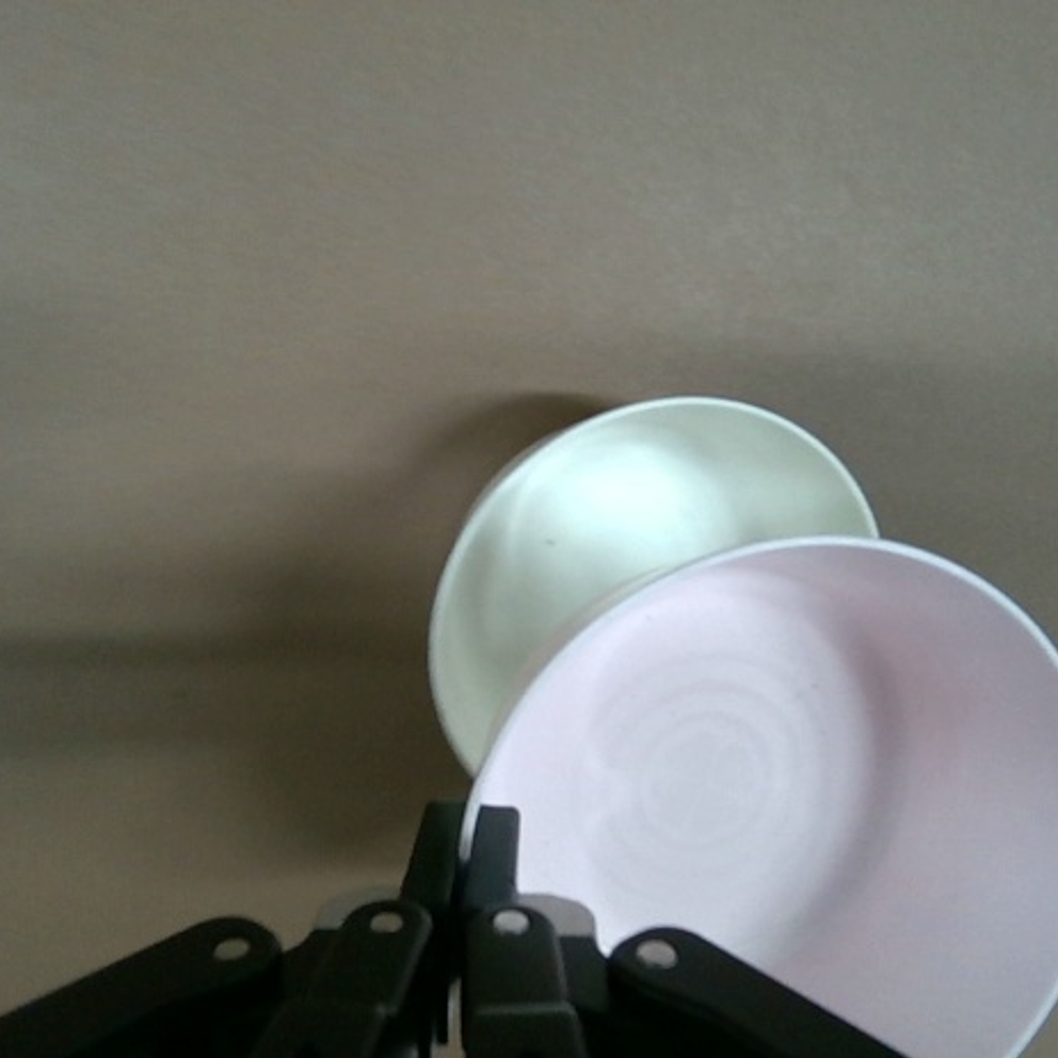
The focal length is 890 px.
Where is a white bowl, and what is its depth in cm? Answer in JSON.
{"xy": [620, 524], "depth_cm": 24.3}
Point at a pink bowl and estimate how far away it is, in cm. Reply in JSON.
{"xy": [816, 800], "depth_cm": 18.4}
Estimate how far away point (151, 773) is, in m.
0.242
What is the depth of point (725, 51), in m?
0.223
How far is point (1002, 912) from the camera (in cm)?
16.1
